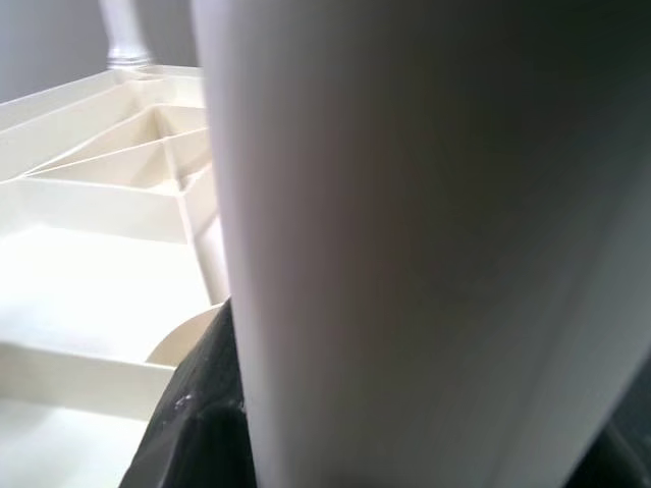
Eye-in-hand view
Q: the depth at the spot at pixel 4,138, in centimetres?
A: ~26.7 centimetres
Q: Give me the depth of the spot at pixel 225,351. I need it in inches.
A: ~2.6 inches
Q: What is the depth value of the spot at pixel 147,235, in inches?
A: ~8.9 inches
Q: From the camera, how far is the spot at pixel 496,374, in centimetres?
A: ~5.3 centimetres
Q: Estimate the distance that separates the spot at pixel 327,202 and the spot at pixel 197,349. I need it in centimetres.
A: ~3.9 centimetres
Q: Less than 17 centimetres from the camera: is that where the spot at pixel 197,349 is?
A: Yes
